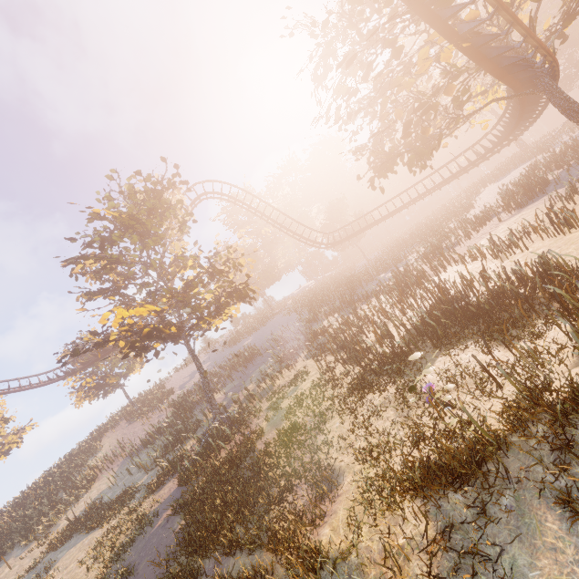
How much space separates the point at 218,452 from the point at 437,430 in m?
11.5

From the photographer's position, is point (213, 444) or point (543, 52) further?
point (213, 444)

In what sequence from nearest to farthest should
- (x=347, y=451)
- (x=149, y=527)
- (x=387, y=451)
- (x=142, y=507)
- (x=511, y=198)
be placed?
(x=387, y=451) < (x=347, y=451) < (x=149, y=527) < (x=142, y=507) < (x=511, y=198)

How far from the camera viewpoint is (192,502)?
462 inches

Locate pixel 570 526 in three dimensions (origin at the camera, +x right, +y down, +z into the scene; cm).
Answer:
(388, 328, 403)

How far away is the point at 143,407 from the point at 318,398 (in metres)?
32.3

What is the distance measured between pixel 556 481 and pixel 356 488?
13.9 ft

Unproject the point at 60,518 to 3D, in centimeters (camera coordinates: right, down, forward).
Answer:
(-1704, 1704, 2163)

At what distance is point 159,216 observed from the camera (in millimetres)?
17211

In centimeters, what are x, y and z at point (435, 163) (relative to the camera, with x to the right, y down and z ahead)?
(3839, -3310, 7703)

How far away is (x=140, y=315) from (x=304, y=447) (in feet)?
38.0

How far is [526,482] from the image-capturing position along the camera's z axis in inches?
190

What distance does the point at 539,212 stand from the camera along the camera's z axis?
17.2 meters

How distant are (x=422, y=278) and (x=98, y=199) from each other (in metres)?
20.3

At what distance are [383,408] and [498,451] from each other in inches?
197

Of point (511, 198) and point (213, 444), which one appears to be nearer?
point (213, 444)

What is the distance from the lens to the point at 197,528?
9.57 meters

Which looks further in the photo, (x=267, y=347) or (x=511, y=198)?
(x=267, y=347)

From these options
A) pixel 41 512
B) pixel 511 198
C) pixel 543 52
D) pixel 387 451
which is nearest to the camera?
pixel 387 451

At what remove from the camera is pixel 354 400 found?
1146 centimetres

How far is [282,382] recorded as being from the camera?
1944 centimetres

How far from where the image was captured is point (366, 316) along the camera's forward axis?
18819 millimetres

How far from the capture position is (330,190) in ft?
260
